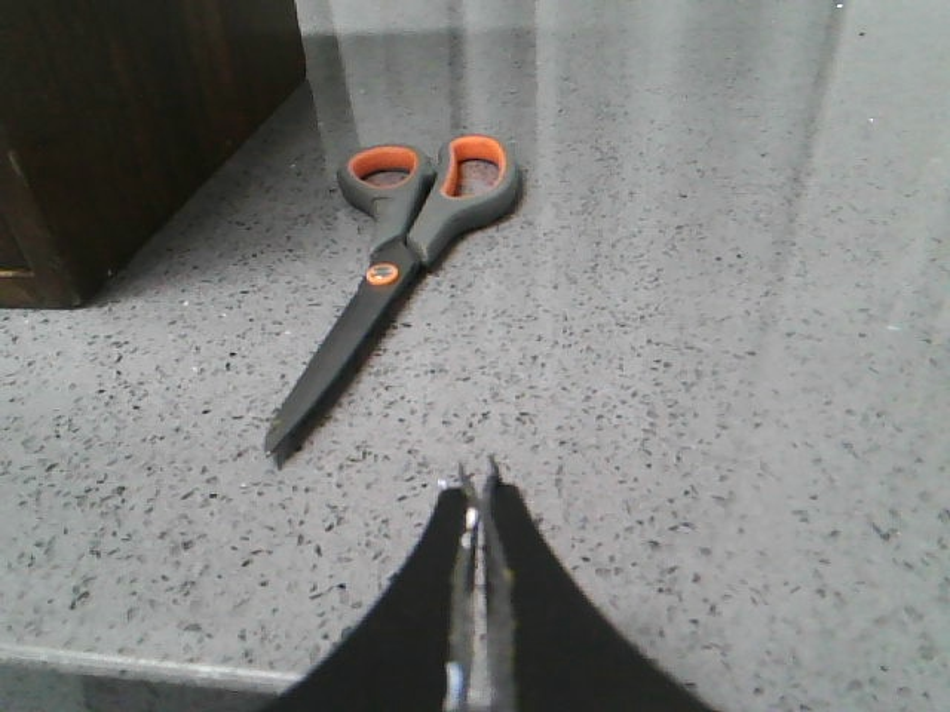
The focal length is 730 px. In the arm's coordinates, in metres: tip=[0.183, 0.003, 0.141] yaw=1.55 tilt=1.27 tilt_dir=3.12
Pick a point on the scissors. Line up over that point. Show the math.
Scissors: at (398, 263)
Going straight down, the gripper lands at: (490, 685)
Offset right in the picture ≈ -0.030 m
Offset up in the picture ≈ 0.154 m
Picture right, in the arm's axes = (cos(yaw), sin(yaw)) = (cos(1.55), sin(1.55)) = (0.021, 1.000)
Picture up, in the arm's axes = (-sin(yaw), cos(yaw)) = (-1.000, 0.021)
Move = offset right × picture right + offset up × picture up = -0.030 × (0.021, 1.000) + 0.154 × (-1.000, 0.021) = (-0.155, -0.027) m
Goal = tip + move = (0.183, 0.003) + (-0.155, -0.027) = (0.028, -0.024) m
Distance to move = √((-0.155)² + (-0.027)²) = 0.157 m
Lined up before the move (within 0.02 m)? 0.157 ≥ 0.02, so no
